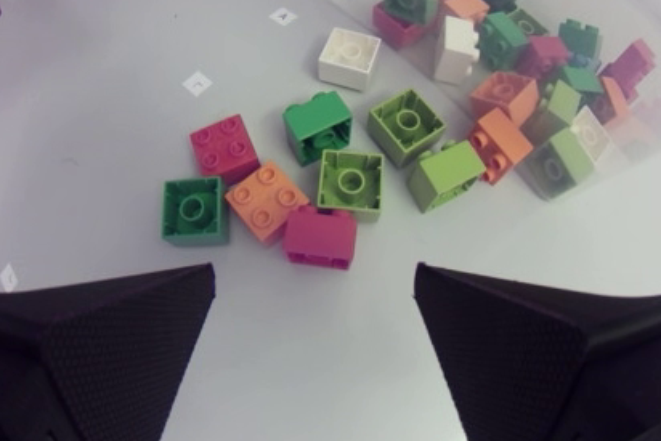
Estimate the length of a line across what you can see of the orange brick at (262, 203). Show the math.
Real span ≈ 3.2 cm
Edges: (243, 222), (290, 178)
Span in pixels = √((290 - 243)² + (222 - 178)²) = 64 px
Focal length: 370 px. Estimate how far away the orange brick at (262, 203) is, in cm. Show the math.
Distance = focal length · real span / span in pixels = 370 · 3.2 / 64 = 18.5 cm
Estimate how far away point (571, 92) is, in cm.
13.1
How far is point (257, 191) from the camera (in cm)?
18.2
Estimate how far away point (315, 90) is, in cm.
22.9
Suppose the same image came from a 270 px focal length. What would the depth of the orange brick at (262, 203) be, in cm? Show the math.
Distance = focal length · real span / span in pixels = 270 · 3.2 / 64 = 13.5 cm
